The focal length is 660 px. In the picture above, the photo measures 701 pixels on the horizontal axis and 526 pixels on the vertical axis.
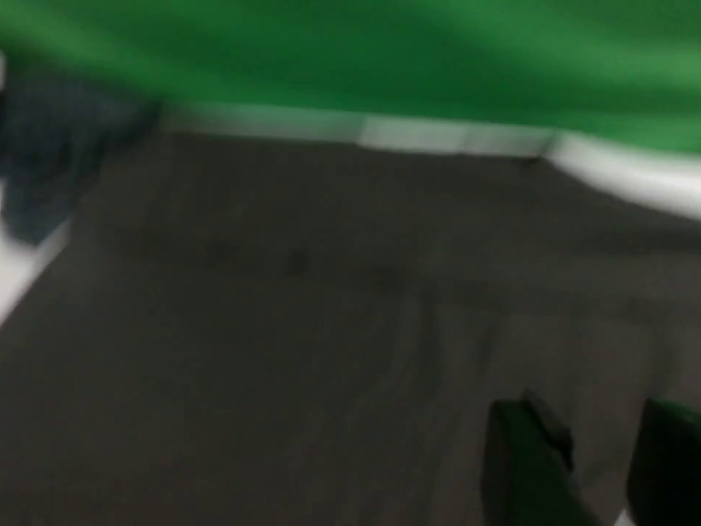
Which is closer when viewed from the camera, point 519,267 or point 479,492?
point 479,492

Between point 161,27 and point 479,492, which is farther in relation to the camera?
point 161,27

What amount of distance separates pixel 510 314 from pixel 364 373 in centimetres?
10.5

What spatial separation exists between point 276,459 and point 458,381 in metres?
0.120

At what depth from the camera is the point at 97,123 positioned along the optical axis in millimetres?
567

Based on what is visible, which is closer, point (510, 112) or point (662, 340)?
point (662, 340)

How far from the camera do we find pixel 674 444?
0.110m

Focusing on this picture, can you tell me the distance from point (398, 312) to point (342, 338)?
0.043 meters

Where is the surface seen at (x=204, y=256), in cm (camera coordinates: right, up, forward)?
(-11.1, 0.5, 50.2)

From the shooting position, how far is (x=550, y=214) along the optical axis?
1.633 feet

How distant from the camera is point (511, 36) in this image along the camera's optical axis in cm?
49.3

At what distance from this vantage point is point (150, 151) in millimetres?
588

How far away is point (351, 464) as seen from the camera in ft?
1.245

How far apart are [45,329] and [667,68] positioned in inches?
19.01

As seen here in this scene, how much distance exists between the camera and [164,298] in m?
0.478

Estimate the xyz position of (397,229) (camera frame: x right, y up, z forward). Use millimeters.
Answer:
(36, 26, 502)

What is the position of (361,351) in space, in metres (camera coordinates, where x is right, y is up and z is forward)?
(0.007, -0.058, 0.431)

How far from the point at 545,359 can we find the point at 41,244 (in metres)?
0.395

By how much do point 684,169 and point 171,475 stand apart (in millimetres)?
431

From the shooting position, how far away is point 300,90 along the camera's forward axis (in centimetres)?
57.5

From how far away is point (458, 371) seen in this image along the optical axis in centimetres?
41.5
